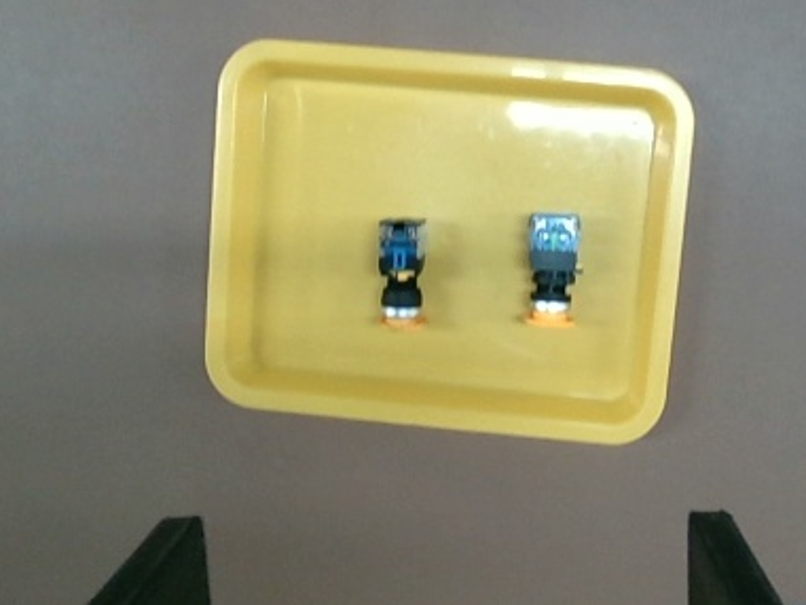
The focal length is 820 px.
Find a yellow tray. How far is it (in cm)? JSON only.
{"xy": [339, 140], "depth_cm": 59.8}
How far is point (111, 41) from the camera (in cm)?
60.1
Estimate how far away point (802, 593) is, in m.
0.601
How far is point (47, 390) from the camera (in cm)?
62.9
